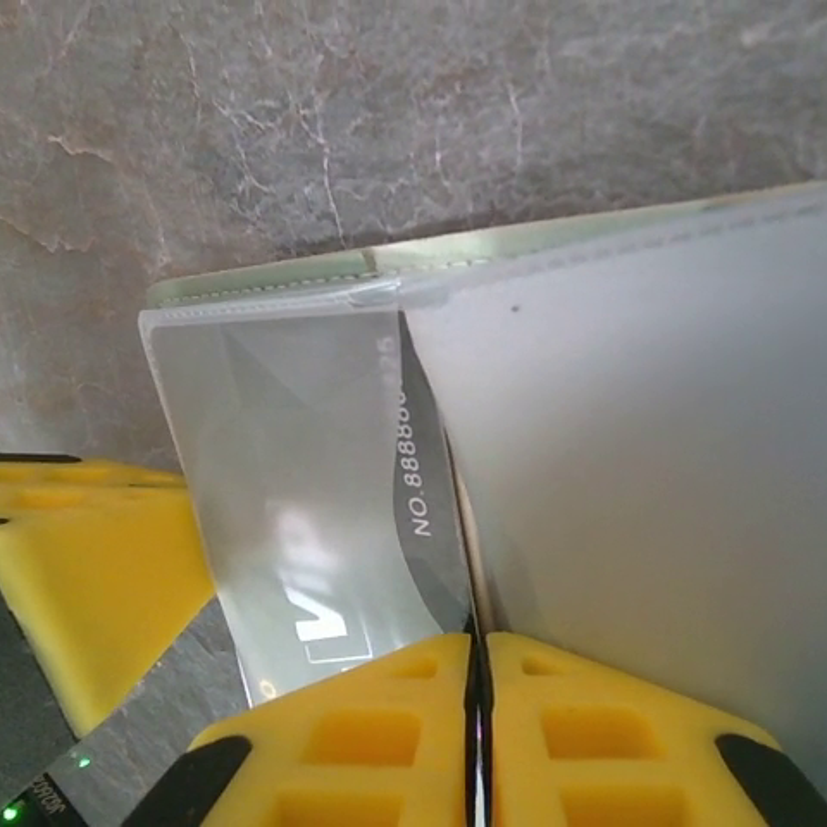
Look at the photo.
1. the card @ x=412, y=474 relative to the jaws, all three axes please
left: 10 mm, up: 24 mm, forward: 10 mm
